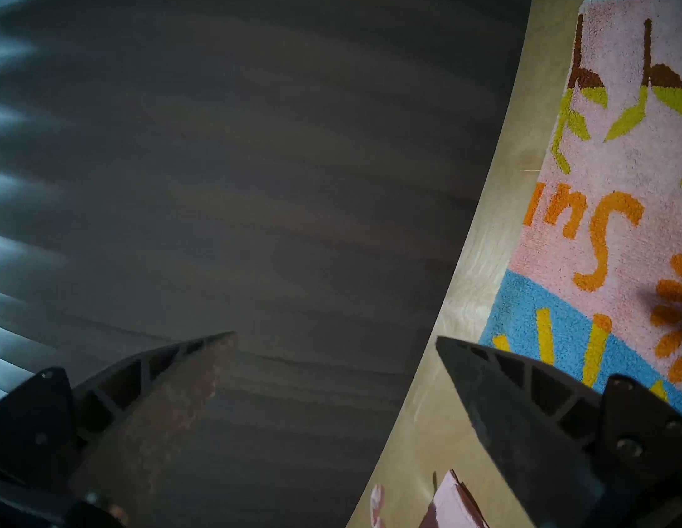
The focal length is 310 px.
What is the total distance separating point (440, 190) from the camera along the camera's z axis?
910 millimetres

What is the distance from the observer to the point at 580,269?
0.217 meters

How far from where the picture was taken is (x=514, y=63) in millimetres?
783

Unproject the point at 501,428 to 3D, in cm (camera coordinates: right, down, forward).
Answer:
(4.1, 4.2, 7.3)

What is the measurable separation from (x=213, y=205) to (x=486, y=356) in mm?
899

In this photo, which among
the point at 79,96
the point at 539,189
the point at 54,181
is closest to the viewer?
the point at 539,189

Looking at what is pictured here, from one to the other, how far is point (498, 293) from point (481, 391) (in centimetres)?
24.8

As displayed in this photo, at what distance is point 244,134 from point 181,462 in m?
1.359

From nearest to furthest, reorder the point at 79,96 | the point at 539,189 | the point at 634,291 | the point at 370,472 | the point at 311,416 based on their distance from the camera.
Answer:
the point at 634,291
the point at 539,189
the point at 79,96
the point at 311,416
the point at 370,472

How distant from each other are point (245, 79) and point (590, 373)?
0.900 metres

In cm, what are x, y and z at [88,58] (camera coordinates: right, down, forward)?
(-72.1, -58.3, 67.4)

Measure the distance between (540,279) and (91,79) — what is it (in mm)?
1130

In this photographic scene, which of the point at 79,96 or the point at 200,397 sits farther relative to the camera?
the point at 79,96

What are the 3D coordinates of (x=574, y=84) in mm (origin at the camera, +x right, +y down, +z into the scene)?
(209, -159, 228)

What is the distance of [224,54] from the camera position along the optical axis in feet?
2.341

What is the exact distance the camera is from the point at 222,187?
33.26 inches

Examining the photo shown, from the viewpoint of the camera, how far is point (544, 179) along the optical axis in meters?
0.258

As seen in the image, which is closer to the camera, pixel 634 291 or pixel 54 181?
pixel 634 291

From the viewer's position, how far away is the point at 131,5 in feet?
2.072

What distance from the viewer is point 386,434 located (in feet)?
4.098

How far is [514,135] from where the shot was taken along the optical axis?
0.327 m

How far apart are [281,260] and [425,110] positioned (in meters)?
0.611
